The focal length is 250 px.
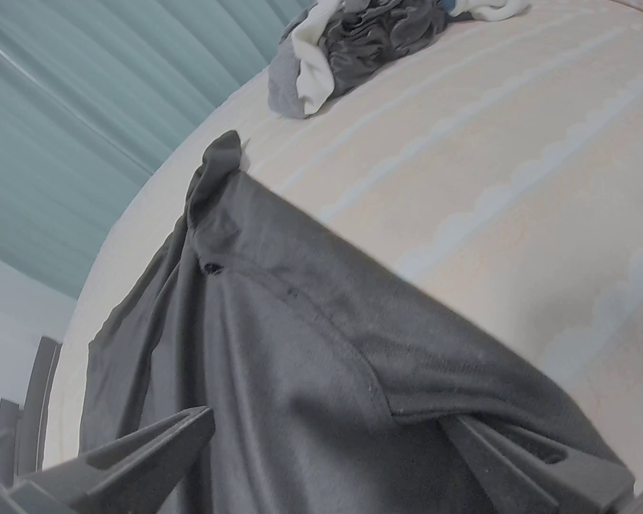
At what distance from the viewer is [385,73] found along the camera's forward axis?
0.266 meters

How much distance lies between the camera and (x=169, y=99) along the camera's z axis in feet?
3.845

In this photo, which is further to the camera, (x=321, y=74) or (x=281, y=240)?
(x=321, y=74)

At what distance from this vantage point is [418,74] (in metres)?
0.227

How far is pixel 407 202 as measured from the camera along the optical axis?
0.473ft

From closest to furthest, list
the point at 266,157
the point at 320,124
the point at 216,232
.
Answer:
the point at 216,232, the point at 320,124, the point at 266,157

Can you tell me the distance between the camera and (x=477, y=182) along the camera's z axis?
125 millimetres

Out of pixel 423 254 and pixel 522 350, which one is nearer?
pixel 522 350

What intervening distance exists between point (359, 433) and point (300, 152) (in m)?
0.249

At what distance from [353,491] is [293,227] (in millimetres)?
158

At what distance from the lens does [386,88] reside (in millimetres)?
241

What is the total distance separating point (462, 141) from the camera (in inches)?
5.80

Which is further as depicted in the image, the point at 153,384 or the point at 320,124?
the point at 320,124

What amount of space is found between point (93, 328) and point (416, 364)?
2.154 feet

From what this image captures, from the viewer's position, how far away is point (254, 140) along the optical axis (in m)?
0.362

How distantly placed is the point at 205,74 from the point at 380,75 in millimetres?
1394

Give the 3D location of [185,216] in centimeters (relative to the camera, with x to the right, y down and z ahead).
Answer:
(-17.3, -5.5, 29.3)

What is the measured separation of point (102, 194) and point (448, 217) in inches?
80.85

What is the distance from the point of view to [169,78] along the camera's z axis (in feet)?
3.588

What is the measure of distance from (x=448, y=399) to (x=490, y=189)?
11.0 centimetres

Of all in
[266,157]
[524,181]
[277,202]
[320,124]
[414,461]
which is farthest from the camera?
[266,157]

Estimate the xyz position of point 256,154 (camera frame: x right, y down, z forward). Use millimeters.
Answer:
(-88, -141, 321)

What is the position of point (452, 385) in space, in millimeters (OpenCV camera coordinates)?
(50, 47, 79)
